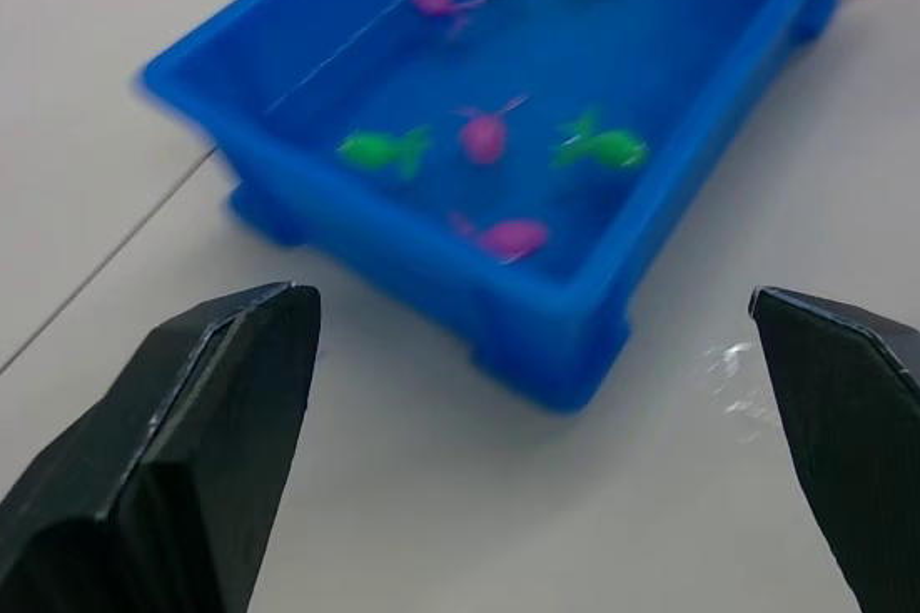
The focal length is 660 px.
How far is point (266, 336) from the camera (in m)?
0.079
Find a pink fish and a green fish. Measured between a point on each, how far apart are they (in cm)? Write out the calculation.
Pink fish: pixel (481, 137), depth ≈ 29.2 cm
Green fish: pixel (366, 149), depth ≈ 29.6 cm
Gap in the image plane ≈ 5.2 cm
Depth gap = 29.6 − 29.2 = 0.4 cm
Total distance = √(gap in the image plane² + depth gap²) = √(5.2² + 0.4²) = 5.2 cm
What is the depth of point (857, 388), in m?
0.075
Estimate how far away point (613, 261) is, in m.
0.193
